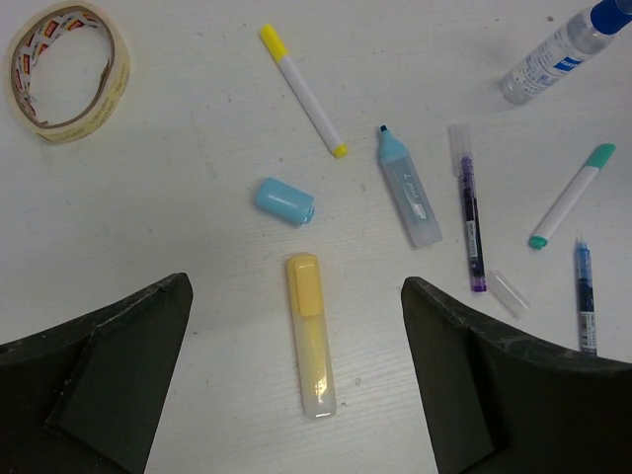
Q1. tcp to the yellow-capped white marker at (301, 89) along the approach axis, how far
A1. 21.2 cm

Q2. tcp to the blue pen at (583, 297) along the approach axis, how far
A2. 8.8 cm

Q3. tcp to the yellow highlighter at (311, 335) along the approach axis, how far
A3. 4.3 cm

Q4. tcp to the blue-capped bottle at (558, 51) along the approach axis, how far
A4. 20.6 cm

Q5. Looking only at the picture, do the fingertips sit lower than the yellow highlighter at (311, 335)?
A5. no

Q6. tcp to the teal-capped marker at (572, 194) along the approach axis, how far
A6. 16.6 cm

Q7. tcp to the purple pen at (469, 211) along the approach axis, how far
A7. 13.8 cm

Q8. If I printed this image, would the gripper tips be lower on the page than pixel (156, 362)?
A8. no

